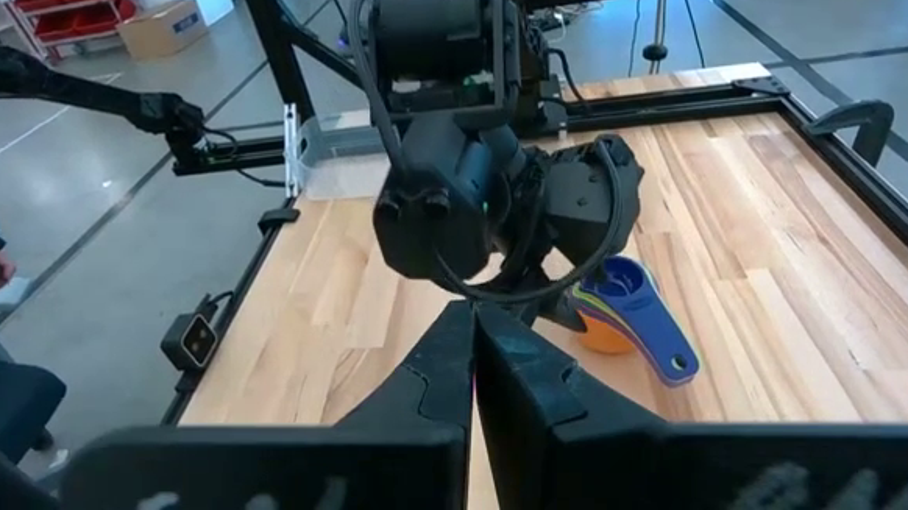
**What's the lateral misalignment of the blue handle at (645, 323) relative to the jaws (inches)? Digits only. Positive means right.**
+6.4

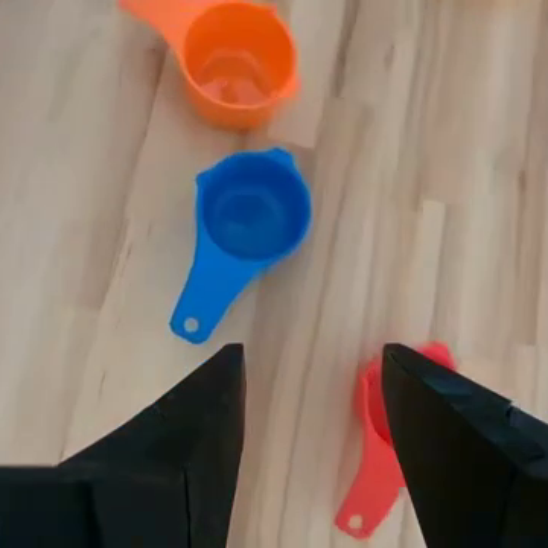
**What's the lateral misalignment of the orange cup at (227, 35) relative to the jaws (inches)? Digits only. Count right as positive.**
-1.8

